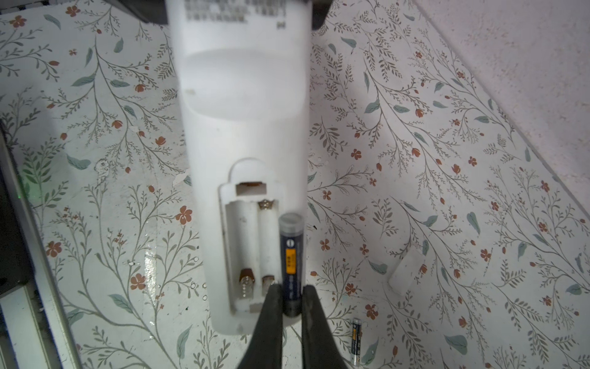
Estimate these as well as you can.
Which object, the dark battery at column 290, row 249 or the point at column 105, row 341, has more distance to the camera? The point at column 105, row 341 sits farther back.
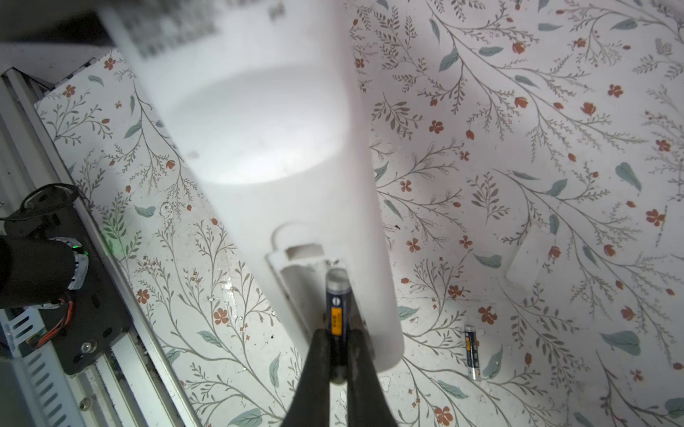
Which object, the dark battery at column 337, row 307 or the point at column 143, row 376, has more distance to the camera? The point at column 143, row 376 sits farther back.
